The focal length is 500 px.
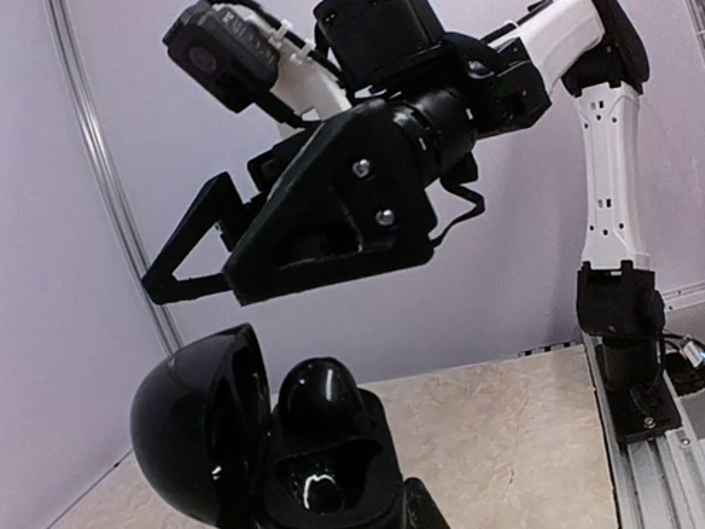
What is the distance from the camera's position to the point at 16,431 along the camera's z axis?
23.46 inches

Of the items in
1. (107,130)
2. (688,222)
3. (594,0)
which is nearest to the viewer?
(594,0)

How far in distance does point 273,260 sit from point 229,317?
0.717 meters

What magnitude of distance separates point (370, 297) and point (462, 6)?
468 millimetres

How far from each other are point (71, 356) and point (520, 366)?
0.696 m

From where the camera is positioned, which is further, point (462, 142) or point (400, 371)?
point (400, 371)

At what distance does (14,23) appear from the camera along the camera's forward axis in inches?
27.57

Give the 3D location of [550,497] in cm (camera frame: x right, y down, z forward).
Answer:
(18.4, 21.3, 40.4)

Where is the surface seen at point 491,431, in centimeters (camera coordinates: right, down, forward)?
(15.8, 18.9, 53.6)

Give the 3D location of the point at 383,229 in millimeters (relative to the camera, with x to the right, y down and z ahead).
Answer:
(14, -16, 224)

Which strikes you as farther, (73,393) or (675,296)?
(73,393)

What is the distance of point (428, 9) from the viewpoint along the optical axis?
10.68 inches

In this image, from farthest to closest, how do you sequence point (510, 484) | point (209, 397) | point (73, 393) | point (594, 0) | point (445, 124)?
1. point (73, 393)
2. point (510, 484)
3. point (594, 0)
4. point (445, 124)
5. point (209, 397)

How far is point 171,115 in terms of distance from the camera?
81.2 centimetres

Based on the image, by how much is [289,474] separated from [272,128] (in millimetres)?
745

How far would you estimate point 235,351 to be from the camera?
3.26 inches

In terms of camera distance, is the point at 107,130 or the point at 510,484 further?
the point at 107,130

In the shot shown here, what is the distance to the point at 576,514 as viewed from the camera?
37.1 cm

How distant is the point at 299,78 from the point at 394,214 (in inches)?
3.17

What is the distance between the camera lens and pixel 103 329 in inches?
31.73

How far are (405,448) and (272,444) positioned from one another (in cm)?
52.3

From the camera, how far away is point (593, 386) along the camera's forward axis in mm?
542

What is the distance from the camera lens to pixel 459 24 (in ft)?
2.088
